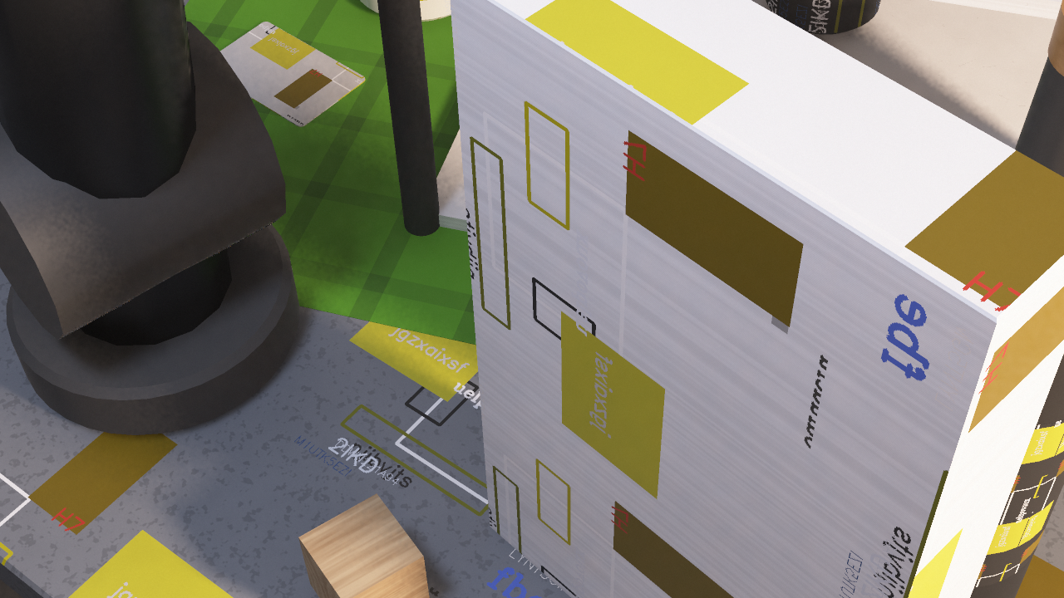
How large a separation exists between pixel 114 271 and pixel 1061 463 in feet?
1.27

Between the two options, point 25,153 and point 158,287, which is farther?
point 158,287

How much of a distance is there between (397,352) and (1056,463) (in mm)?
326

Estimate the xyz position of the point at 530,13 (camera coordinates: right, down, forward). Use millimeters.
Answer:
(0, -83, 444)

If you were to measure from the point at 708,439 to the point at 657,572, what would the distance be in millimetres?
104

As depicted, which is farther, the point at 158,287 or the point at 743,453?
the point at 158,287

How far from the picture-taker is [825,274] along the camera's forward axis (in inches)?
15.86

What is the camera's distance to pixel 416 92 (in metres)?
0.73

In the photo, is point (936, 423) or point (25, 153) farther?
point (25, 153)

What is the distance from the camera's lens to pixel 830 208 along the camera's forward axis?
38.9 cm

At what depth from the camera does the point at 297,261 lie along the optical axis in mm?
796

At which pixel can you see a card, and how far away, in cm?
(288, 74), 89.4 cm

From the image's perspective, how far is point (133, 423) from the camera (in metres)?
0.71

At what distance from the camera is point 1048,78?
46.1 centimetres

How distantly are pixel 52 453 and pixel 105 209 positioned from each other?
0.480 feet

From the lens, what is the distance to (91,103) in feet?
1.92

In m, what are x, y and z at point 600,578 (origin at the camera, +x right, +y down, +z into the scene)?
(0.028, 0.115, 0.626)

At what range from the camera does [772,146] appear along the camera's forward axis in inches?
15.94
